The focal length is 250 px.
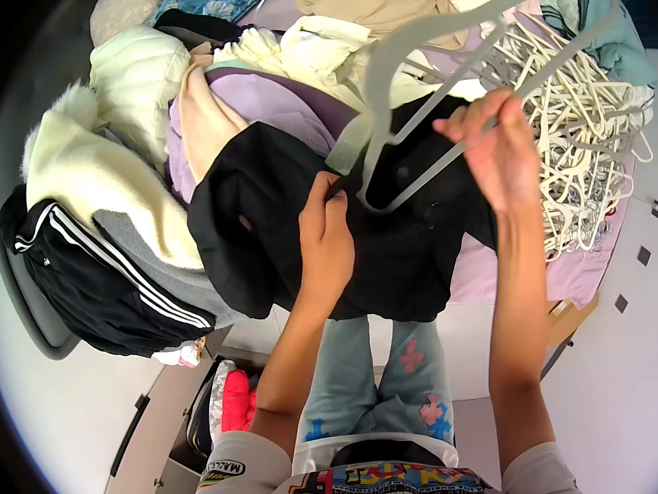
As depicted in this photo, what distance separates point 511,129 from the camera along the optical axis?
158mm

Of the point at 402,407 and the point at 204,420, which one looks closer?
the point at 402,407

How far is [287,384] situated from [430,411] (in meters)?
0.344

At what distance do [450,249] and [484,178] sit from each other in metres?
0.376

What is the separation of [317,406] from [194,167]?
53.3cm

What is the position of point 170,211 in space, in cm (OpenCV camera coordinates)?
(-29.2, -6.6, 39.3)

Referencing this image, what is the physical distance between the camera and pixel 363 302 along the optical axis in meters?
0.590

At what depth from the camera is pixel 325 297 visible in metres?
0.255

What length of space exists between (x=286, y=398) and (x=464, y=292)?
25.46 inches

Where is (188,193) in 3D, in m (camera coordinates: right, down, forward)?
(-0.259, -0.098, 0.404)

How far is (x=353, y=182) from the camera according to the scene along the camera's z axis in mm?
257

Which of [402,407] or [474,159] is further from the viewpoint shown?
[402,407]

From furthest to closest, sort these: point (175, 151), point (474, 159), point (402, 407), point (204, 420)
1. point (204, 420)
2. point (402, 407)
3. point (175, 151)
4. point (474, 159)

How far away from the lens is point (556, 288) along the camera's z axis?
62.1 cm

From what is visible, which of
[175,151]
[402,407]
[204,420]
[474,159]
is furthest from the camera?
[204,420]

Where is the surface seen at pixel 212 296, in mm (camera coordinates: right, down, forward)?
(-283, 114, 556)

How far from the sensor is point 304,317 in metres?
0.266

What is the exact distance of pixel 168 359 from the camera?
3.351 ft

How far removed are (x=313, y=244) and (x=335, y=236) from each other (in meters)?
0.023

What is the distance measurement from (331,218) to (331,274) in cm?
5.4

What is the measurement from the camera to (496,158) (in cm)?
19.7

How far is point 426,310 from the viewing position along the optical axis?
0.561 metres
